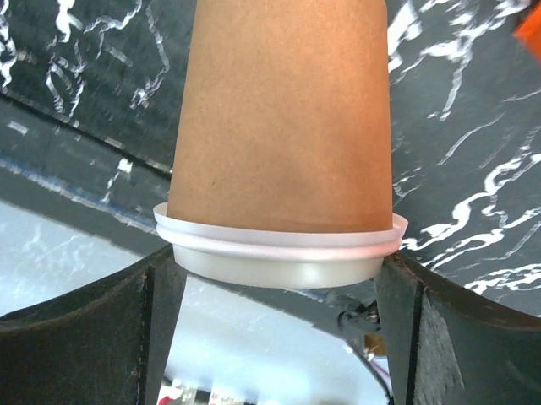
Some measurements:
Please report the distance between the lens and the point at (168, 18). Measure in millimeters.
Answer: Roughly 211 mm from the viewpoint.
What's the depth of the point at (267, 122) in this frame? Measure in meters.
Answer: Roughly 0.10 m.
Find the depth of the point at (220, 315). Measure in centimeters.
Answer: I'd estimate 48 cm.
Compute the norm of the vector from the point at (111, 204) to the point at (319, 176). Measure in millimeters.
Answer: It comes to 285 mm.
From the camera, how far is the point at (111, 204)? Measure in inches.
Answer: Somewhere near 13 in.
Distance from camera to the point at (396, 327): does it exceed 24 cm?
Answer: Nope.
